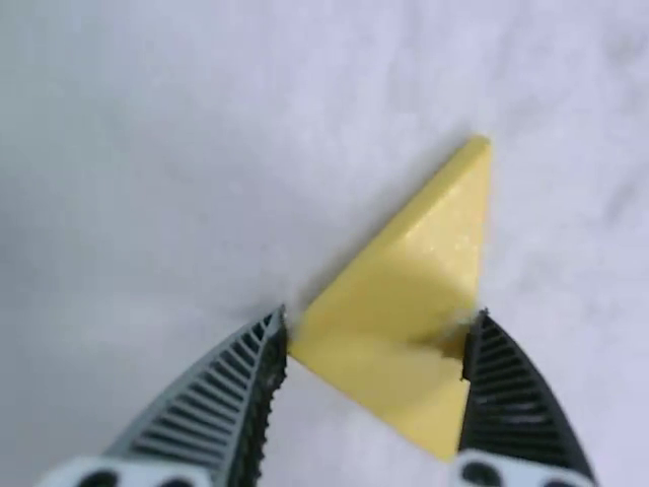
* **the spot at (183, 133) z distance from camera:** 10.0 centimetres
* **measured depth of the spot at (444, 306):** 11.3 centimetres
* **distance camera to the spot at (479, 264):** 10.9 centimetres
* **spatial distance the spot at (479, 264) to the spot at (424, 65):** 4.7 centimetres
* **farther one between the spot at (81, 374) and the spot at (424, 65):** The spot at (81, 374)
